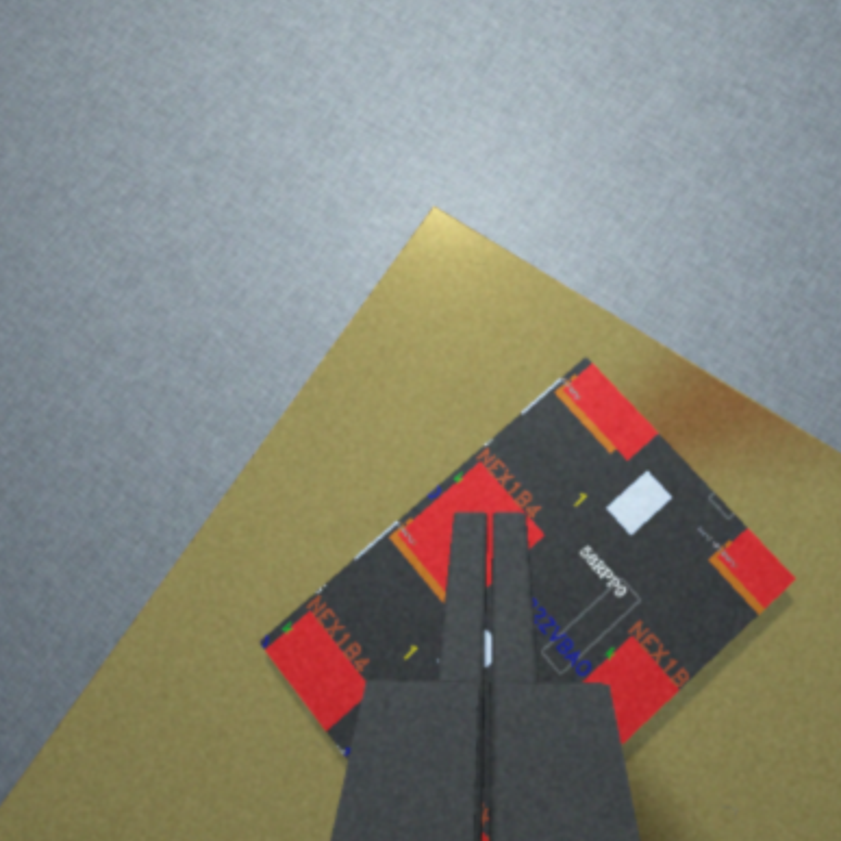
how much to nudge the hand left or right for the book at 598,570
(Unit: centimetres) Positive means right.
5.4
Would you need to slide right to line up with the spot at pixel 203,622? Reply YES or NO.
NO
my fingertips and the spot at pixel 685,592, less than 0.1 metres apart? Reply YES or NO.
NO
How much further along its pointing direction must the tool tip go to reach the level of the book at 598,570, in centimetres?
9.1
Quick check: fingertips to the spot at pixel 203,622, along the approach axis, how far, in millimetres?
83
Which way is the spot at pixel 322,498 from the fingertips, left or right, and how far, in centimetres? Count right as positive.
-9.1
